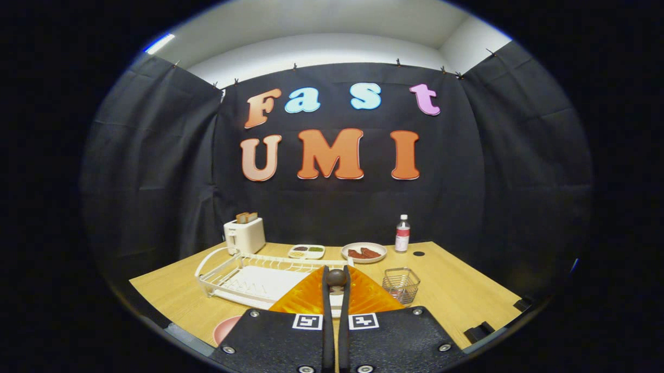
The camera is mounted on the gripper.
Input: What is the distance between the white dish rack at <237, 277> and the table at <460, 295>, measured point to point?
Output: 65.7 cm
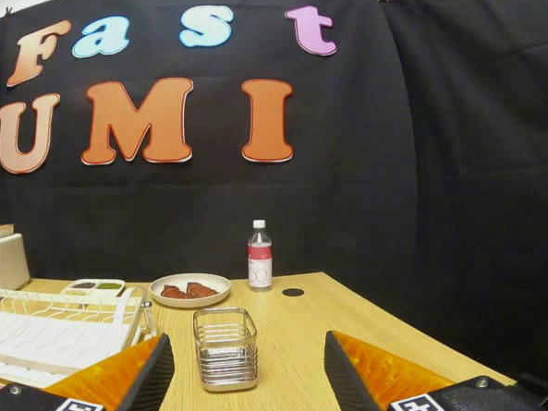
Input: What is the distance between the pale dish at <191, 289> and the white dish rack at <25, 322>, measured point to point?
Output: 40.3 cm
